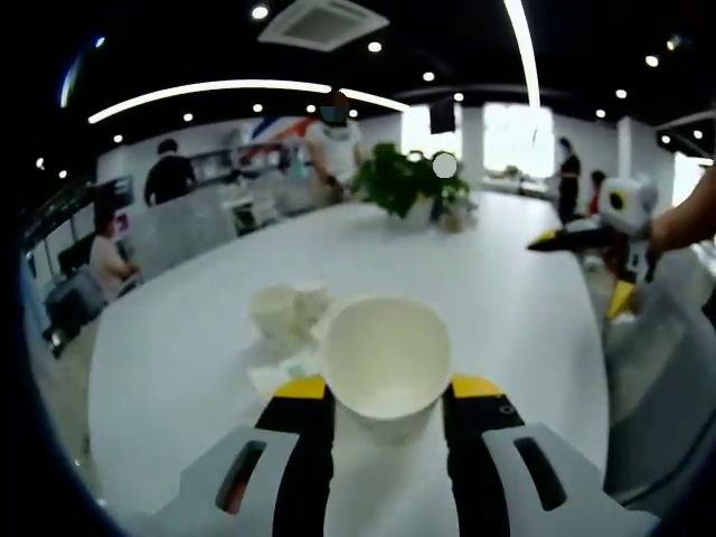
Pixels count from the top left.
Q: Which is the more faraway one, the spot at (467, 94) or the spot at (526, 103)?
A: The spot at (467, 94) lies farther out.
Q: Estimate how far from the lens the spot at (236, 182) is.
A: Roughly 4.01 meters.
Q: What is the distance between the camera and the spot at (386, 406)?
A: It's about 0.09 meters away.
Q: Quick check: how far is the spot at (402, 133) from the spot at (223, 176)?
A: It's about 4.33 meters.
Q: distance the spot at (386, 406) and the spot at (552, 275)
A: Straight line: 0.57 meters.
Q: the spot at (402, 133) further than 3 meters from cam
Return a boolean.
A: True
